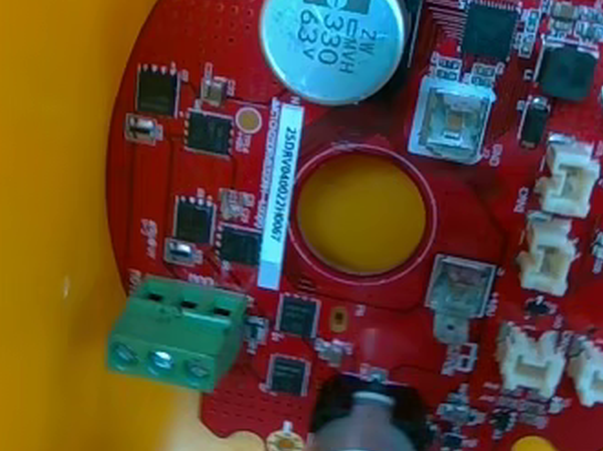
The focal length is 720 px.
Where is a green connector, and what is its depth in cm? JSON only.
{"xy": [159, 329], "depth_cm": 10.3}
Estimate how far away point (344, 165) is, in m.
0.11
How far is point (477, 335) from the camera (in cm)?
11.3
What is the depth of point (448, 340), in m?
0.11
